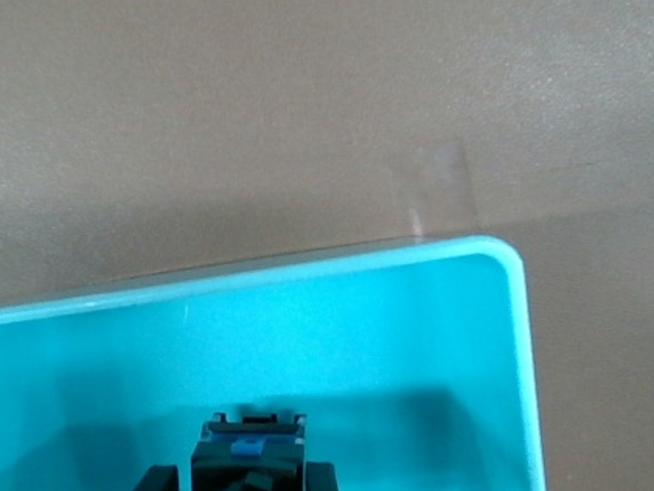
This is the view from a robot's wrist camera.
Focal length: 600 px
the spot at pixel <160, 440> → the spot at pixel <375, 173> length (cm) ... 11.3
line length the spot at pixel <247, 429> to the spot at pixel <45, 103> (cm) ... 11.9
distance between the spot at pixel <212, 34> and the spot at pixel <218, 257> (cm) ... 6.8
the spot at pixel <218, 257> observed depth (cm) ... 19.2
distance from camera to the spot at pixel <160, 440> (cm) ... 19.7
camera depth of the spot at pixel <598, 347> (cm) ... 19.6
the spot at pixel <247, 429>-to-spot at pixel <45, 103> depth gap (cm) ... 2.8
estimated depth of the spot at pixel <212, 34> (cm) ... 18.2
